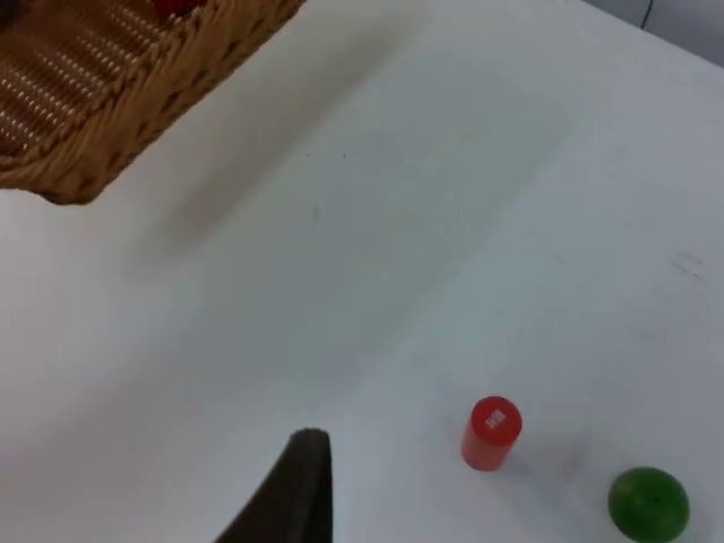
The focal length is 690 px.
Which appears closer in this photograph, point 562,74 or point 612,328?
point 612,328

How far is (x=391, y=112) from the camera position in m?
0.586

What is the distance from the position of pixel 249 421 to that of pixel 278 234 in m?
0.150

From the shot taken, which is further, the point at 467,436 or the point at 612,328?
the point at 612,328

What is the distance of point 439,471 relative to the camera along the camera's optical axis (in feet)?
1.437

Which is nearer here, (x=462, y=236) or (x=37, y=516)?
(x=37, y=516)

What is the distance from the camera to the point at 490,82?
0.596 meters

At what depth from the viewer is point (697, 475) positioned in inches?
16.89

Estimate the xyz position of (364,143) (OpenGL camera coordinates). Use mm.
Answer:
(3, 123, -572)

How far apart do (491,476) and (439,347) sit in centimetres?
9.3

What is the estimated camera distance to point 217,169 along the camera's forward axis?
0.567 meters

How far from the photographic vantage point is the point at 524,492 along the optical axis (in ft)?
1.408

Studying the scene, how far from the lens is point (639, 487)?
0.391 metres

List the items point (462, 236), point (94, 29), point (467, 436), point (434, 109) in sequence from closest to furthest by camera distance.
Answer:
point (467, 436) < point (94, 29) < point (462, 236) < point (434, 109)

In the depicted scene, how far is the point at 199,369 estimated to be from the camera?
48.1 centimetres

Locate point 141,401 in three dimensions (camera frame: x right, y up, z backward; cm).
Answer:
(-14.9, -7.5, -47.2)

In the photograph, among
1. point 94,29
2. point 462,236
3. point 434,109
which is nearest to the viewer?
point 94,29

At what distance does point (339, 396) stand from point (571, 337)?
16.5 cm

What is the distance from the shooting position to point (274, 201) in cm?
54.8

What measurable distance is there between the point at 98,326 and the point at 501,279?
0.964 feet

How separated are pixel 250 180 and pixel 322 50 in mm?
155

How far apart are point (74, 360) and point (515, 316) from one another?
31.3 cm

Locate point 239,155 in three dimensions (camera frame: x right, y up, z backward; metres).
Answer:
(-0.101, 0.113, -0.572)
